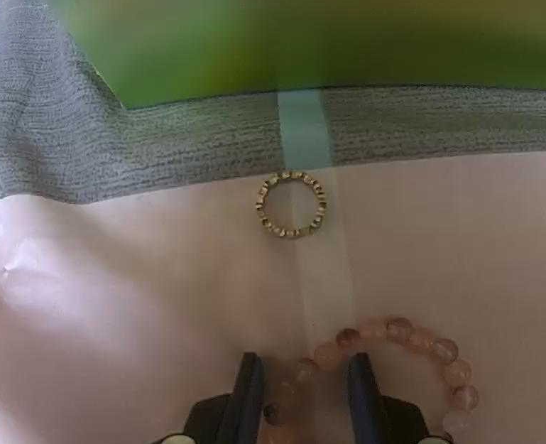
please estimate depth for the surface at [25, 134]
Answer: Roughly 0.162 metres.
Q: distance between the surface at [439, 123] and the surface at [181, 393]?
Answer: Roughly 0.122 metres.
Let me check the distance from the surface at [344, 236] to the surface at [388, 113].
Answer: Roughly 0.047 metres.
Say the depth of the surface at [387, 0].
Answer: Roughly 0.108 metres.
Find the depth of the surface at [230, 52].
Answer: Roughly 0.131 metres.
Assess if the surface at [388, 113] is at a larger distance from the camera than the surface at [181, 393].
Answer: Yes.
Estimate depth: the surface at [439, 123].
Answer: Roughly 0.141 metres.
